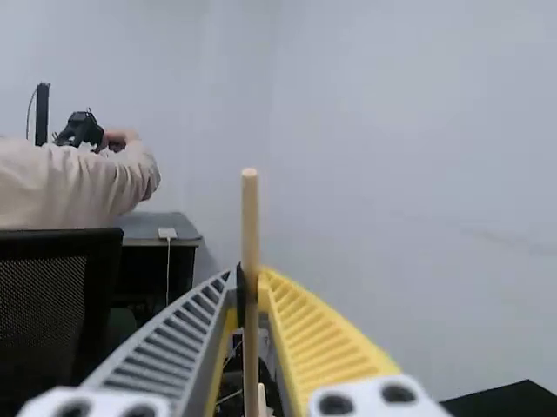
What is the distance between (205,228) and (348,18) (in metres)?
0.981

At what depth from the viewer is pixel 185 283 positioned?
1.615 m

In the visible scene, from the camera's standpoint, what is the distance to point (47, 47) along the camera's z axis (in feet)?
5.038

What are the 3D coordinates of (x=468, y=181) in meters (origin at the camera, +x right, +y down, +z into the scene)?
(0.383, -0.044, 0.763)

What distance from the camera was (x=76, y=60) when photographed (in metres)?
1.555

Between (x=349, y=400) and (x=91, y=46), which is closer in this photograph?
(x=349, y=400)

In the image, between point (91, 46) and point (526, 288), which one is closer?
point (526, 288)

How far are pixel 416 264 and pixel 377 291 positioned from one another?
150mm

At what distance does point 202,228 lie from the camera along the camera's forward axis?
1686 millimetres

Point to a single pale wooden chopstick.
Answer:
[250, 226]

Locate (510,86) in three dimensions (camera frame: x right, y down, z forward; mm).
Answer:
(419, -204, 688)

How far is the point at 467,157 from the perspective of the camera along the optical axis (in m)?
0.764

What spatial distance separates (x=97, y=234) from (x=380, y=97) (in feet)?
2.363

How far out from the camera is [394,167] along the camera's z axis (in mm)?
928

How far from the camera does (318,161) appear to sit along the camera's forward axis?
3.920 feet

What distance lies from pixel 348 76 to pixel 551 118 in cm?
53.8

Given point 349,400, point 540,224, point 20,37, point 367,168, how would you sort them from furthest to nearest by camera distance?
point 20,37
point 367,168
point 540,224
point 349,400

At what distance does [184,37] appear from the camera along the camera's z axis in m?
1.603
